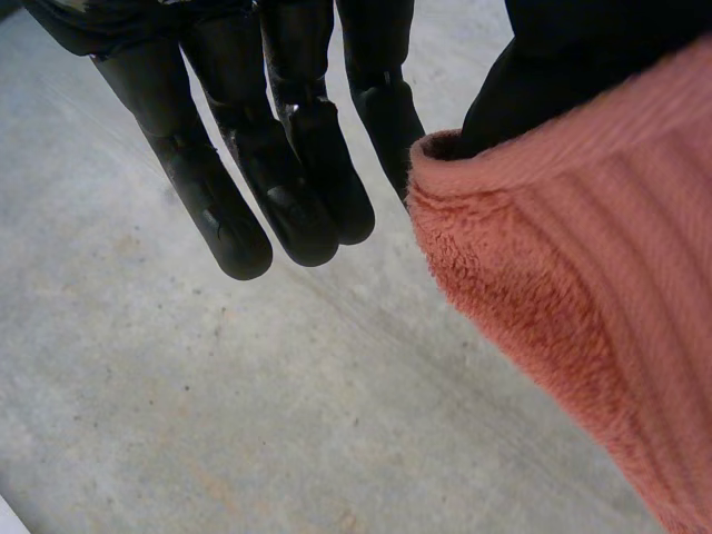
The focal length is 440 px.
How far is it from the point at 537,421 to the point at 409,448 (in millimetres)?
207

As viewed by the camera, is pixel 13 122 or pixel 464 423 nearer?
pixel 464 423

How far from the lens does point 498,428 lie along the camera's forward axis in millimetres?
683

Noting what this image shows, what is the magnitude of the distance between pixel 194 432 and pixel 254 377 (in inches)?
4.97

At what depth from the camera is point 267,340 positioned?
0.753 metres

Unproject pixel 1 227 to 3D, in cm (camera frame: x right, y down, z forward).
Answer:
(-71.0, -8.7, 86.4)

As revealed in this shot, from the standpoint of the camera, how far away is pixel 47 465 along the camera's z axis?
2.282ft

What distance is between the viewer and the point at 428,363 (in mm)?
726

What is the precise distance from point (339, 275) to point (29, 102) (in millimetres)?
828

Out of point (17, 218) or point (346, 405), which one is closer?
point (346, 405)

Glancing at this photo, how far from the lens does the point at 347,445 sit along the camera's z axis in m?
0.684

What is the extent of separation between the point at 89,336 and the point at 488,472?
71.2 cm

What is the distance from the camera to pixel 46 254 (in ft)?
2.747

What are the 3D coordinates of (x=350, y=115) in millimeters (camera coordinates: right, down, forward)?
(-13, -330, 925)

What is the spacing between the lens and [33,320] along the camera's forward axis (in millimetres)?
788

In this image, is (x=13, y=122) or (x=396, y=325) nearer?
(x=396, y=325)

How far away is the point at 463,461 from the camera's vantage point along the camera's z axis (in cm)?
66.8

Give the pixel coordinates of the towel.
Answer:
[579, 289]
